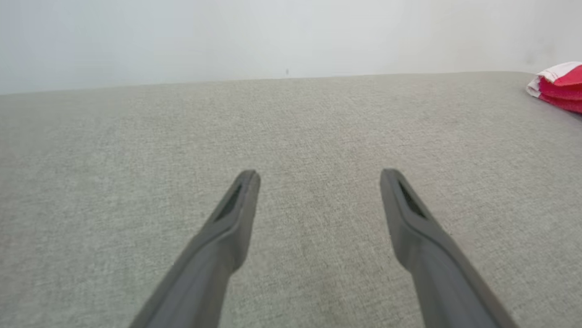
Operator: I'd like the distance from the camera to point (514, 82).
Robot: Somewhere near 44.0 cm.
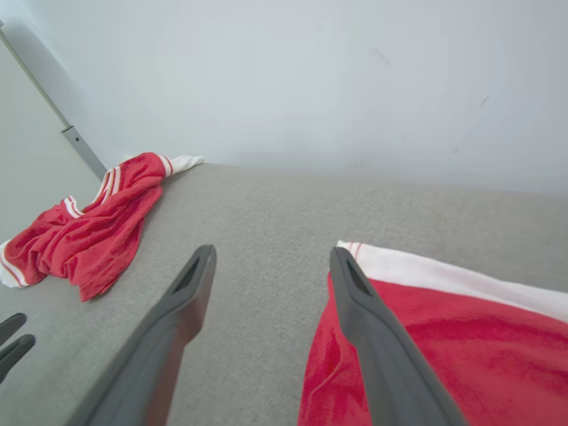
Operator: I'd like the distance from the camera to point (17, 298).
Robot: Somewhere near 37.3 cm.
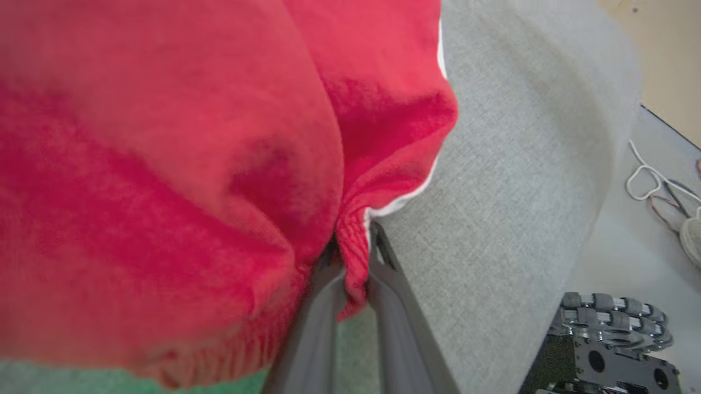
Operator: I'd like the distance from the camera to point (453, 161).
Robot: Somewhere near 13.9 cm.
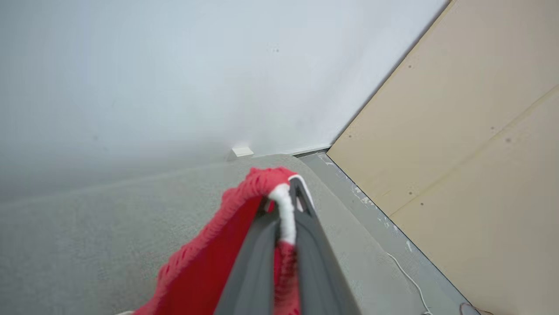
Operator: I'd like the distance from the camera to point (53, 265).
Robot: Somewhere near 22.8 cm.
